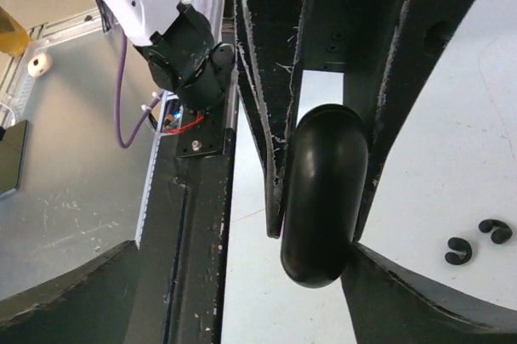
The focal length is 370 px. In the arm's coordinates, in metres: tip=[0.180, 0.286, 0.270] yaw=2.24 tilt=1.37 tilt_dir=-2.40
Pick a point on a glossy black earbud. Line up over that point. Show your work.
Glossy black earbud: at (502, 234)
Going straight down, the gripper lands at: (322, 333)
Offset right in the image ≈ 0.175 m
Offset up in the image ≈ 0.078 m
Image right, in the arm's axes = (cos(yaw), sin(yaw)) = (cos(2.24), sin(2.24)) = (-0.620, 0.784)
Image up, in the arm's axes = (-sin(yaw), cos(yaw)) = (-0.784, -0.620)
Move = offset right · image right + offset up · image up = 0.175 · (-0.620, 0.784) + 0.078 · (-0.784, -0.620) = (-0.170, 0.089) m
New position = tip + move = (0.180, 0.286) + (-0.170, 0.089) = (0.010, 0.375) m
Length of the move = √((-0.170)² + 0.089²) = 0.192 m
Lined up before the move (within 0.02 m)? 0.192 ≥ 0.02, so no
